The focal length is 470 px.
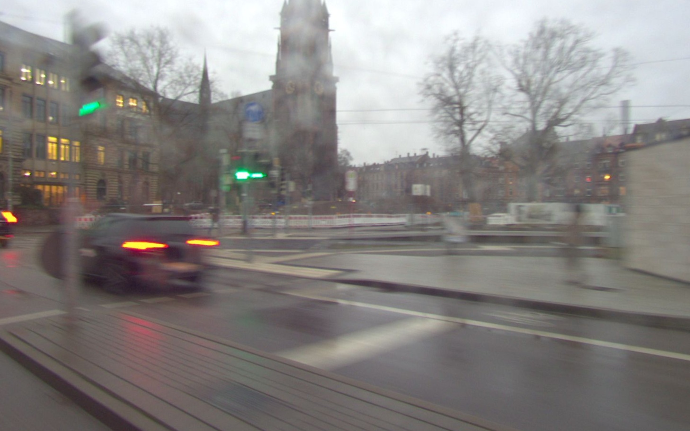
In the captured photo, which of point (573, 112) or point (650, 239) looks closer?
point (650, 239)

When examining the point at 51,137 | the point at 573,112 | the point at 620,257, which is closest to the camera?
the point at 620,257

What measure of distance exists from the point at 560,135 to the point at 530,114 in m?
5.92

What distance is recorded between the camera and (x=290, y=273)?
11606mm

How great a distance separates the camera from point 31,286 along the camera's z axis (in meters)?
9.05

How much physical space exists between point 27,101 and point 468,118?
5129 cm

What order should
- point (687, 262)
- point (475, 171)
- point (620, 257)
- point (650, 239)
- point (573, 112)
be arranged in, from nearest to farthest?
point (687, 262)
point (650, 239)
point (620, 257)
point (573, 112)
point (475, 171)

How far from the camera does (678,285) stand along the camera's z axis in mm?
9496

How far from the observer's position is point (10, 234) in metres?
17.5

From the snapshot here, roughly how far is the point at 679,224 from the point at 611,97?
44.0 m

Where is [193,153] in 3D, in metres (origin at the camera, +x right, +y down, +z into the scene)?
(-18.69, -7.48, 57.34)

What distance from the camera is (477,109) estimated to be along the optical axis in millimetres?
49240

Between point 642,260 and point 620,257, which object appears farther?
point 620,257

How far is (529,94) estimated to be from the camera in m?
48.1

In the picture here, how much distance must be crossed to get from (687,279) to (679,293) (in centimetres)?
33

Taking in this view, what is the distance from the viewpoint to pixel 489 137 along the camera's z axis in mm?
46202

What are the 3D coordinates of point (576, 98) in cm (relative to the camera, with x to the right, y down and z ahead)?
(2332, -1145, 4794)

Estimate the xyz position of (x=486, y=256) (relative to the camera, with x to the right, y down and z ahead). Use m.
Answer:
(4.10, 1.14, 13.95)

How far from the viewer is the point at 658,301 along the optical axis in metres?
10.5

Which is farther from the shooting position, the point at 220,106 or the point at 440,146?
the point at 220,106

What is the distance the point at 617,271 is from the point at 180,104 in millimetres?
52012

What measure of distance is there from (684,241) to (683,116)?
2406 mm

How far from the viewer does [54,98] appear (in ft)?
189
